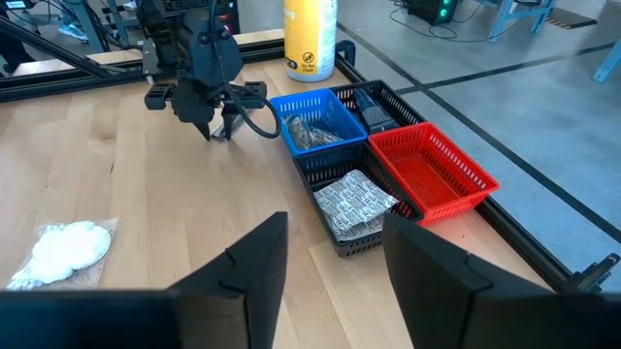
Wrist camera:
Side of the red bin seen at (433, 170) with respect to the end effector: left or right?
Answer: Right
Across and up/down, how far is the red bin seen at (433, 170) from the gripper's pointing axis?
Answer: 182 mm right, 109 mm down
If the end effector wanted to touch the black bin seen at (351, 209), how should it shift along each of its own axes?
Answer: 44 mm right, 128 mm down, 263 mm forward
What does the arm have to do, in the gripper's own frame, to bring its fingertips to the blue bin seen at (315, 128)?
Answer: 2 mm right, 62 mm down, 444 mm forward
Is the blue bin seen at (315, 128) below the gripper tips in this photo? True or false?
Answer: False
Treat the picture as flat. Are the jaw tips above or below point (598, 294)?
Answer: Above
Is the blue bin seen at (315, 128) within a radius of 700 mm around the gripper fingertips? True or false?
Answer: True
